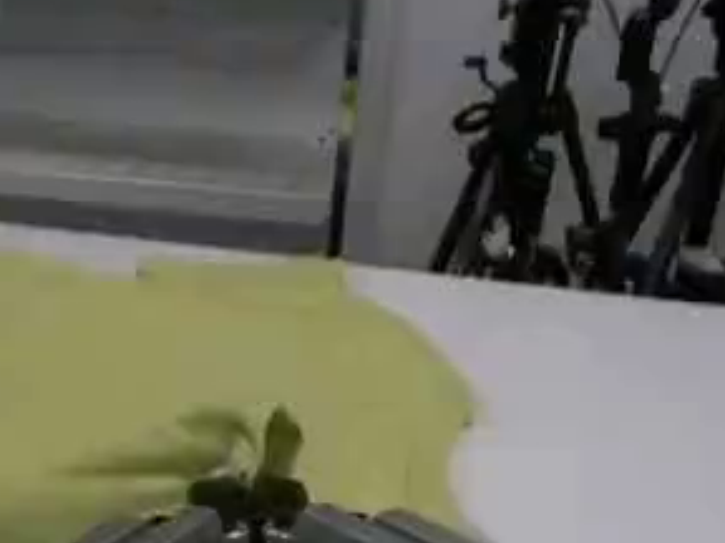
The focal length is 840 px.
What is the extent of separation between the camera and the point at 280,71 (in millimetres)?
1447

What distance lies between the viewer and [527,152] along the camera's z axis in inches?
44.25

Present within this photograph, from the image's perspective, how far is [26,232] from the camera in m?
0.68

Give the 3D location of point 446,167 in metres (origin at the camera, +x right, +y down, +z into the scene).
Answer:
(0.149, -0.194, 1.628)

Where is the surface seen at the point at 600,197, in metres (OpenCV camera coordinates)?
(0.392, -0.122, 1.500)

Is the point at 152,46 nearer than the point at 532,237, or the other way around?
the point at 532,237

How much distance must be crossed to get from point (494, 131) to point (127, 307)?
30.11 inches

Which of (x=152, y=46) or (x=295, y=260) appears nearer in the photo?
(x=295, y=260)

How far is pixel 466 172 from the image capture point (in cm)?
162.6

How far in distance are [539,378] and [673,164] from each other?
854 mm

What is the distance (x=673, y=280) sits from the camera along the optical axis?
4.200 feet

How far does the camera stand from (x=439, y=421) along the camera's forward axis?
1.424 ft

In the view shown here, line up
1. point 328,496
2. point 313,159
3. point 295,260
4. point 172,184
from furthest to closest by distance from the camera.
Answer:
point 313,159 > point 172,184 > point 295,260 > point 328,496

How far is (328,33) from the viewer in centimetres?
142.4

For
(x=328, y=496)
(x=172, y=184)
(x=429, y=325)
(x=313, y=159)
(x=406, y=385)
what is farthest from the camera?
(x=313, y=159)

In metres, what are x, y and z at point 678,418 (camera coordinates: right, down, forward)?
(0.168, 0.080, 0.479)

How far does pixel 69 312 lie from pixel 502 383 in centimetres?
26.9

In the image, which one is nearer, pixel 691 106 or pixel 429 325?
pixel 429 325

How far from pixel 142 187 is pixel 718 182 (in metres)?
0.81

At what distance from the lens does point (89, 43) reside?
4.760 ft

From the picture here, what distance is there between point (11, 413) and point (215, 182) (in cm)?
83.8

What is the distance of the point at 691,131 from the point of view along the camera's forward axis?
123.8 cm

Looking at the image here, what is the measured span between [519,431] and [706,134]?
91.6cm
